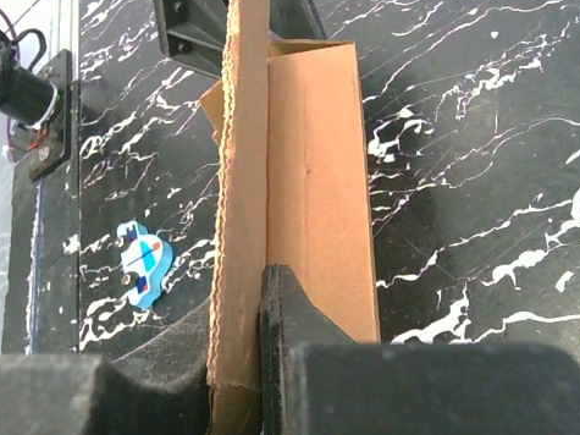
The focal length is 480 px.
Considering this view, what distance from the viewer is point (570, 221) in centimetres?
25.0

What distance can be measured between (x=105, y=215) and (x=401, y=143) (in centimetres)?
30.5

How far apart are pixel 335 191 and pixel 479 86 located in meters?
0.144

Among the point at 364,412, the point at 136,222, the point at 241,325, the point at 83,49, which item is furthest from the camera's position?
the point at 83,49

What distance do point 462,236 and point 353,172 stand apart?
0.293ft

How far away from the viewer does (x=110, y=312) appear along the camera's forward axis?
423 mm

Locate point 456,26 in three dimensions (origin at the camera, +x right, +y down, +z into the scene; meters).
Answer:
(0.114, -0.131, 0.330)

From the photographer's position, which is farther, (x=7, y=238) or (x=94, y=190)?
(x=7, y=238)

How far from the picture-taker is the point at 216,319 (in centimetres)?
9.0

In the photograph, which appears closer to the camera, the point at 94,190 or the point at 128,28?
the point at 94,190

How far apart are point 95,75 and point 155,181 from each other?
230 mm

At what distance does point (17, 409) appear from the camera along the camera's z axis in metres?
0.034

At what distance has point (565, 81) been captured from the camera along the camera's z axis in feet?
0.907

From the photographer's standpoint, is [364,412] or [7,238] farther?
[7,238]

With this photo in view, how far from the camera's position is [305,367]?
3.8 centimetres

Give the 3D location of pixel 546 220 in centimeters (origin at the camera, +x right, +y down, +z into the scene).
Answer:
(13.7, 0.2, 25.7)

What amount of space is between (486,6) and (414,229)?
16.1 centimetres

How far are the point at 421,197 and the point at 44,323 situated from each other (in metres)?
0.391

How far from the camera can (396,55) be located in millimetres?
349

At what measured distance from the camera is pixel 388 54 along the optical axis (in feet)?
1.157

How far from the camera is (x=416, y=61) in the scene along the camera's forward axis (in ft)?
1.106

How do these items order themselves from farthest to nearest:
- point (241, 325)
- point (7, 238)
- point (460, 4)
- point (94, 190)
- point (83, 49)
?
point (83, 49) → point (7, 238) → point (94, 190) → point (460, 4) → point (241, 325)

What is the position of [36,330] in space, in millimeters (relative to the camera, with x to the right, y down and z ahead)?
(-256, 114, 478)
